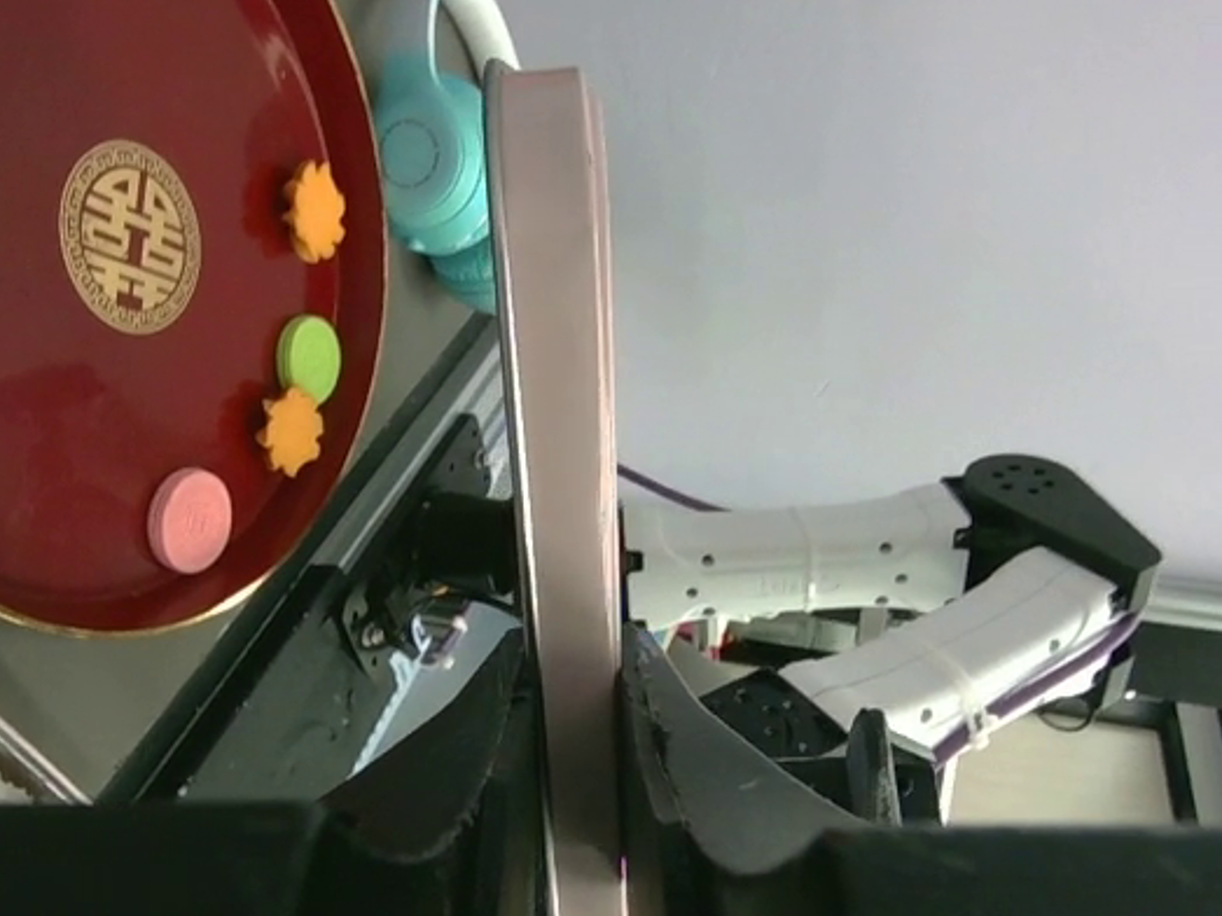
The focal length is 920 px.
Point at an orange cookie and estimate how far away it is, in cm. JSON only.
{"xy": [293, 421], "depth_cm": 43.5}
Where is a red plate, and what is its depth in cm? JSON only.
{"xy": [117, 288], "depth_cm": 34.3}
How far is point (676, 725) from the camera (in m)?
0.101
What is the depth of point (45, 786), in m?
0.291
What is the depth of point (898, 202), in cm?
67.4
